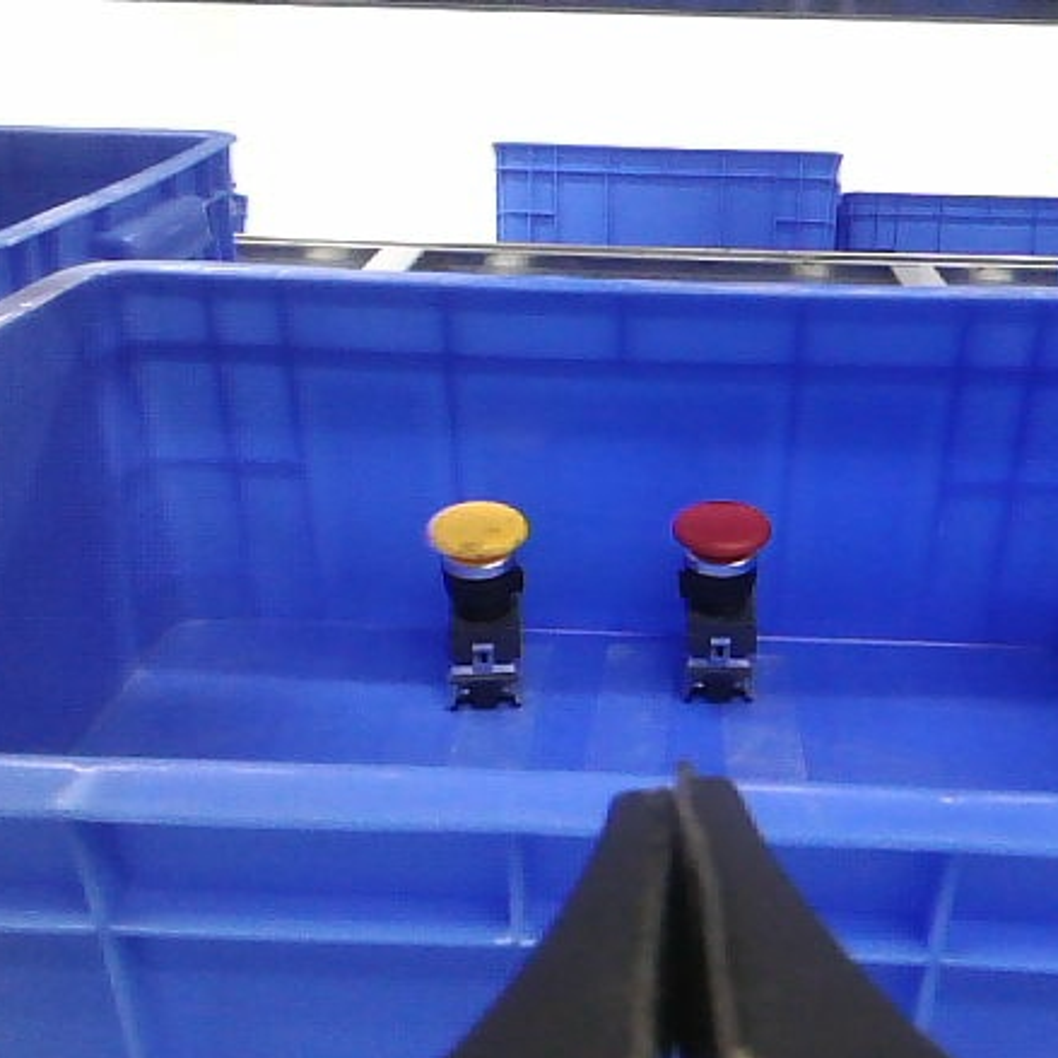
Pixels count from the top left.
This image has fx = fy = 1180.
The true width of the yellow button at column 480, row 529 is 3.6 cm.
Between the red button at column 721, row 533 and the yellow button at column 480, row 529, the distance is 8.8 cm.
